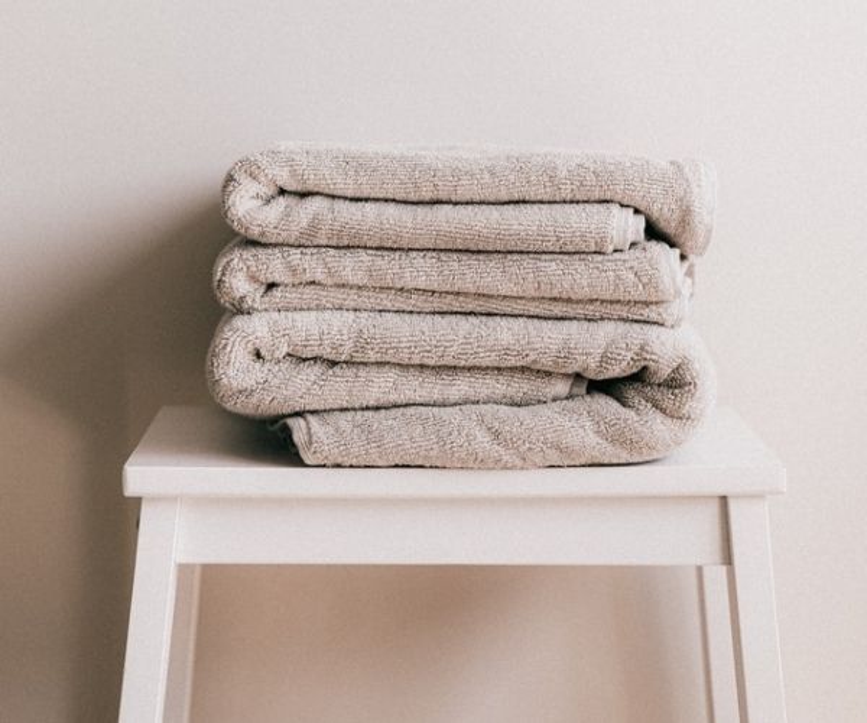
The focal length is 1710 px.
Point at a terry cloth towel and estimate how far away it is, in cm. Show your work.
Location: (464, 385)
Edges: (208, 376), (711, 398)
Apparent size = sqrt((711 - 208)**2 + (398 - 376)**2) = 503 px
Physical size ~ 27.9 cm
Distance = focal length * physical size / apparent size = 1710 * 27.9 / 503 = 94.8 cm
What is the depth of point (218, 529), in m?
0.952
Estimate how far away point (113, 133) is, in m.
1.150
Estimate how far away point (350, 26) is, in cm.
114.5
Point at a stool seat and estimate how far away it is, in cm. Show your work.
Location: (275, 470)
Edges: (130, 459), (783, 476)
Apparent size = sqrt((783 - 130)**2 + (476 - 459)**2) = 653 px
Physical size ~ 36.1 cm
Distance = focal length * physical size / apparent size = 1710 * 36.1 / 653 = 94.5 cm
